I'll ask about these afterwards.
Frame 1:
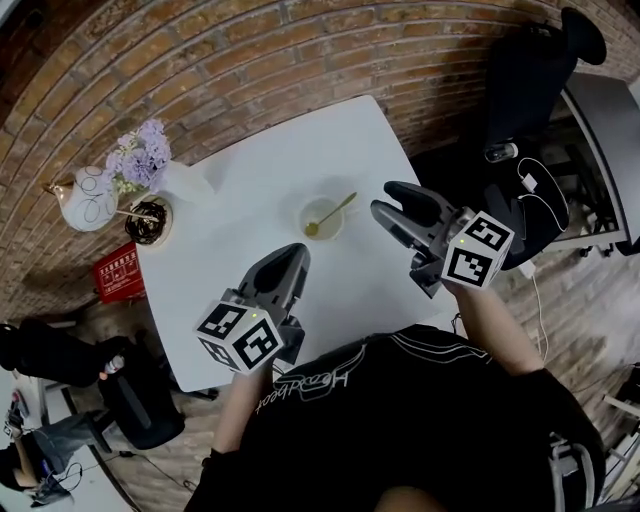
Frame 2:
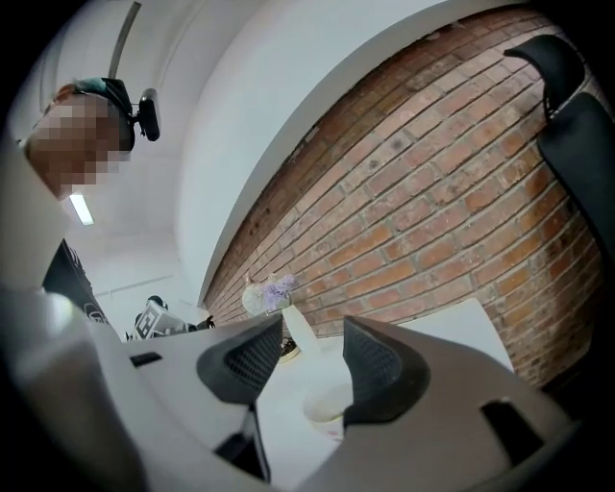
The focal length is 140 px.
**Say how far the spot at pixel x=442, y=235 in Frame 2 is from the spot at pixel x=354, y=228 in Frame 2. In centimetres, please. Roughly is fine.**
Approximately 25 centimeters.

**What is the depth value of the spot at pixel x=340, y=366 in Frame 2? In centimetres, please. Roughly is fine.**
Looks like 35 centimeters.

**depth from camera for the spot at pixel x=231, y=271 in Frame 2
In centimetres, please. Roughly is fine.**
Its depth is about 105 centimeters.

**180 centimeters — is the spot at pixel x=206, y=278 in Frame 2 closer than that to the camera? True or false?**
true

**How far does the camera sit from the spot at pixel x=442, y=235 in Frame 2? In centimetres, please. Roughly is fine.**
Somewhere near 29 centimeters.

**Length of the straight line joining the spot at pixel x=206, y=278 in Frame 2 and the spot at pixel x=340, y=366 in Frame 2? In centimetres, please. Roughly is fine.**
Just about 133 centimeters.

